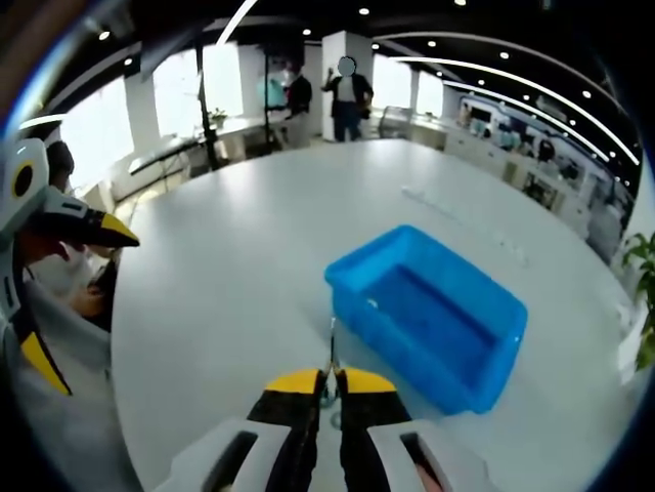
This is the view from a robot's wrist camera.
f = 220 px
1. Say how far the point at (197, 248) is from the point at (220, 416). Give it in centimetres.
About 24.3 cm, straight-line.
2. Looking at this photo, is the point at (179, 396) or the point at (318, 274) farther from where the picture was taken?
the point at (318, 274)
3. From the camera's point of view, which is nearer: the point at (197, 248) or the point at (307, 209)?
The point at (197, 248) is closer.
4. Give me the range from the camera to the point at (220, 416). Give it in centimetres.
Around 13.1 cm.
